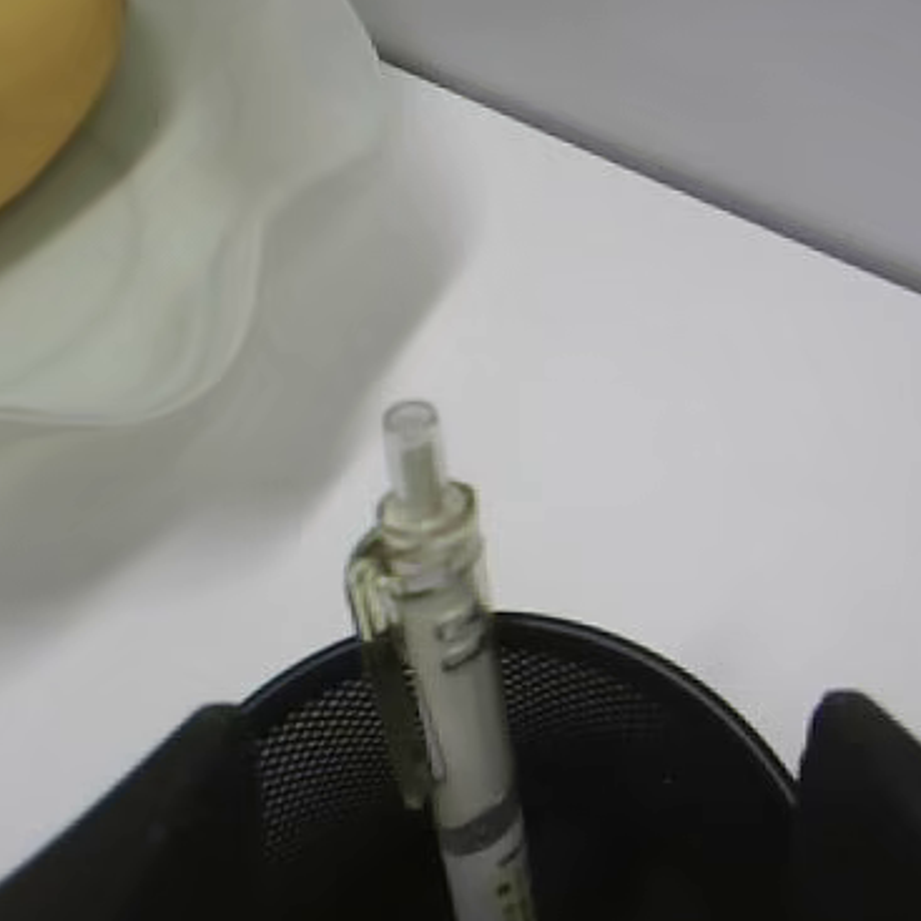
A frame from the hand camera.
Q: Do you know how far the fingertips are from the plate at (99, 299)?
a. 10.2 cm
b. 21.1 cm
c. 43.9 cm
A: b.
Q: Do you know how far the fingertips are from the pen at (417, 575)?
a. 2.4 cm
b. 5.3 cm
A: a.
